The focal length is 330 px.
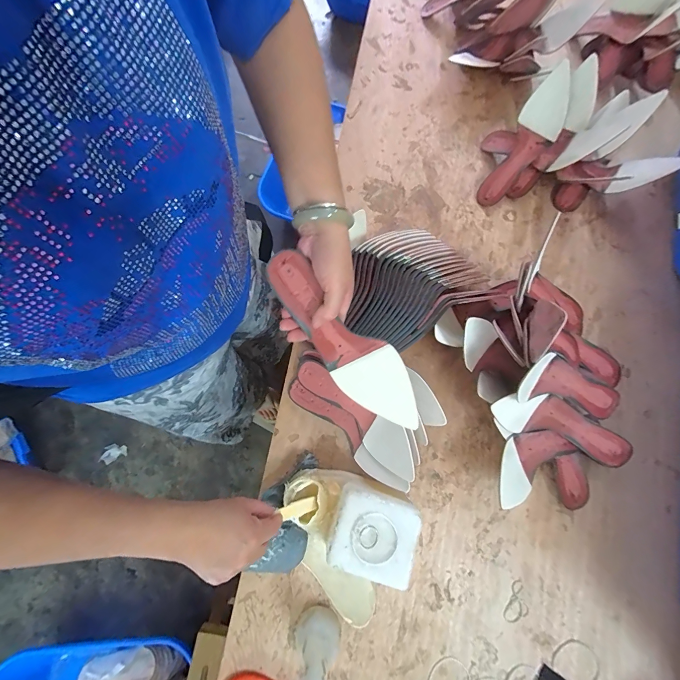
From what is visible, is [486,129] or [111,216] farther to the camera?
[486,129]

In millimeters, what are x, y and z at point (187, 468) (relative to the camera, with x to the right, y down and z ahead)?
(-590, 494, 1264)

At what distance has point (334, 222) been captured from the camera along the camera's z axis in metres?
0.358

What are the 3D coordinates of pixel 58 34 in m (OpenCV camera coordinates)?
(-0.128, -0.139, 0.149)

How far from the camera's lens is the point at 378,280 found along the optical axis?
59.1 cm

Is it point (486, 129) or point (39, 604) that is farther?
point (39, 604)

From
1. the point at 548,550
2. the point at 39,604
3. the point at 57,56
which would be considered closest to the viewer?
the point at 57,56

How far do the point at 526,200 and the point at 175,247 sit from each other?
0.764 metres

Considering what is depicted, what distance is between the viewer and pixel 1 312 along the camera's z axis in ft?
0.550

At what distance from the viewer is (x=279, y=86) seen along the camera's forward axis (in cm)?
33.2

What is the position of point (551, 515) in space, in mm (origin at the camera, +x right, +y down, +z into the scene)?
(370, 306, 571)

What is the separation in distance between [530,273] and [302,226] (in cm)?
35.1

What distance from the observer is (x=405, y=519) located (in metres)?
0.450

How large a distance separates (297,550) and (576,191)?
0.896m

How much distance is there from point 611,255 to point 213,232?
810mm

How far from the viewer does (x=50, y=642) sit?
106.9 cm

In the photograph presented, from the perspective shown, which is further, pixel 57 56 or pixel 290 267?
pixel 290 267

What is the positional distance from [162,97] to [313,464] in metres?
0.533

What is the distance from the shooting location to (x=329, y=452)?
1.913ft

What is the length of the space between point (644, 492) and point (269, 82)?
2.778 feet

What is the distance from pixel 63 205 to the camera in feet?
0.564

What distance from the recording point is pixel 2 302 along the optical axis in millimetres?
165

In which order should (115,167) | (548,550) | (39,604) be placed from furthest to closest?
(39,604)
(548,550)
(115,167)
